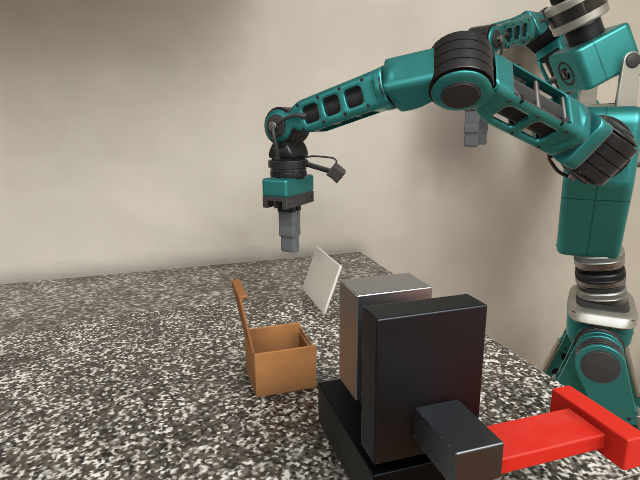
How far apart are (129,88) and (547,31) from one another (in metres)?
0.986

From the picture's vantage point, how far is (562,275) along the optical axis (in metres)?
1.534

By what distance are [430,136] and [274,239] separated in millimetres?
492

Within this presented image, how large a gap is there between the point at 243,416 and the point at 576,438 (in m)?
0.354

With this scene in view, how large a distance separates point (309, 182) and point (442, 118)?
58.4 centimetres

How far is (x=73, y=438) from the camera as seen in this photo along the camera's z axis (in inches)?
21.31

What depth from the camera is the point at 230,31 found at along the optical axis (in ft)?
3.570

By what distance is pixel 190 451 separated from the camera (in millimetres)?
518

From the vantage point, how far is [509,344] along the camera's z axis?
5.026ft

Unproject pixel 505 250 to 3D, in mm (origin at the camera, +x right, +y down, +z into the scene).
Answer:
(548, 31, 1447)

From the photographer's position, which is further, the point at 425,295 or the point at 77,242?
the point at 77,242

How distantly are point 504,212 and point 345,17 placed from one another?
699 millimetres

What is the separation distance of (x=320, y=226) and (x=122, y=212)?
18.58 inches

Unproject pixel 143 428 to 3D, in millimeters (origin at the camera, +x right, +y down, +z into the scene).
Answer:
(-201, 215, 558)

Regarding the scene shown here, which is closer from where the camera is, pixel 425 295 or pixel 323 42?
pixel 425 295

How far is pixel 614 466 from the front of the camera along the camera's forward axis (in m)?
0.491

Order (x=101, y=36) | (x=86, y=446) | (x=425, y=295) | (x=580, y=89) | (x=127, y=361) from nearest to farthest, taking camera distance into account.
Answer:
1. (x=425, y=295)
2. (x=86, y=446)
3. (x=127, y=361)
4. (x=580, y=89)
5. (x=101, y=36)

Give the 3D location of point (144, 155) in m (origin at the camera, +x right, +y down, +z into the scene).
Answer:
(-0.391, -0.188, 1.092)

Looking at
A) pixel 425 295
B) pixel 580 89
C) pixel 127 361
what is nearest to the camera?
pixel 425 295

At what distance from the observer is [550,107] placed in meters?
0.719

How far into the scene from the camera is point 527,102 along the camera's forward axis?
0.680 m

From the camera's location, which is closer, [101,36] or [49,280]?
[101,36]

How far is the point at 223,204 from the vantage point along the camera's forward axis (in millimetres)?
1169
